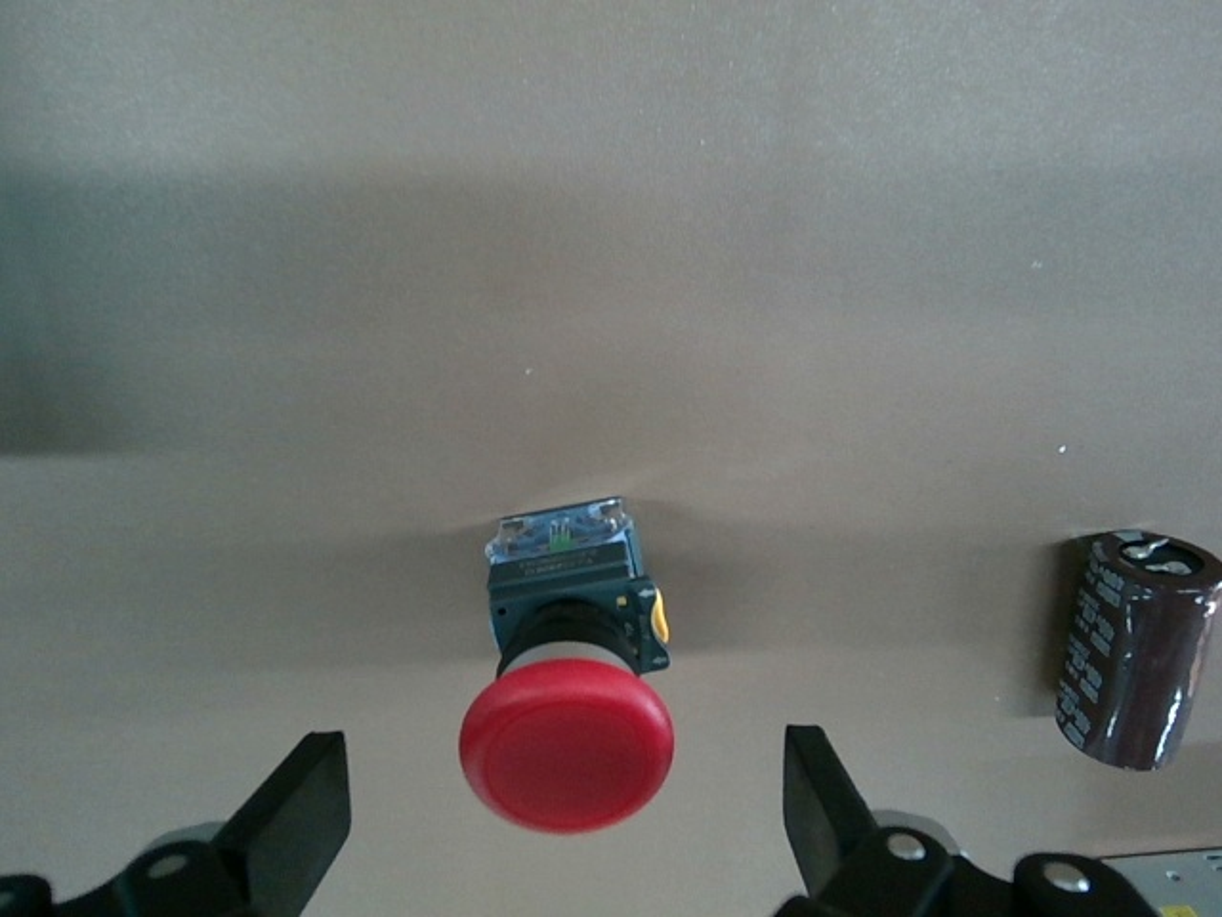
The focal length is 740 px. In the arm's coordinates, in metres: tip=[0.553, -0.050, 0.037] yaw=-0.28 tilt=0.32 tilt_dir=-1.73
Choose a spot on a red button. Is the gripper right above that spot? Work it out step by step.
Red button: at (566, 746)
Going straight down, the gripper lands at: (570, 746)
Gap right in the picture ~ 0.000 m
Gap up in the picture ~ 0.024 m
Picture right, in the arm's axes = (cos(yaw), sin(yaw)) = (cos(-0.28), sin(-0.28)) = (0.961, -0.276)
Picture up, in the arm's axes = (-sin(yaw), cos(yaw)) = (0.276, 0.961)
Move = gap right * picture right + gap up * picture up = 0.000 * (0.961, -0.276) + 0.024 * (0.276, 0.961) = (0.007, 0.023) m
Goal = tip + move = (0.553, -0.050) + (0.007, 0.023) = (0.560, -0.027) m
Distance to move = sqrt(0.007**2 + 0.023**2) = 0.024 m
Lined up (within 0.02 m)? 0.024 >= 0.02, so no
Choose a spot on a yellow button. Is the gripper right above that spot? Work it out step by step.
Yellow button: at (655, 616)
Going straight down, the gripper lands at: (570, 746)
Gap right in the picture ~ 0.020 m
Gap up in the picture ~ 0.024 m
Picture right, in the arm's axes = (cos(yaw), sin(yaw)) = (cos(-0.28), sin(-0.28)) = (0.961, -0.276)
Picture up, in the arm's axes = (-sin(yaw), cos(yaw)) = (0.276, 0.961)
Move = gap right * picture right + gap up * picture up = 0.020 * (0.961, -0.276) + 0.024 * (0.276, 0.961) = (0.026, 0.018) m
Goal = tip + move = (0.553, -0.050) + (0.026, 0.018) = (0.579, -0.032) m
Distance to move = sqrt(0.026**2 + 0.018**2) = 0.032 m
Lined up (within 0.02 m)? 0.032 >= 0.02, so no
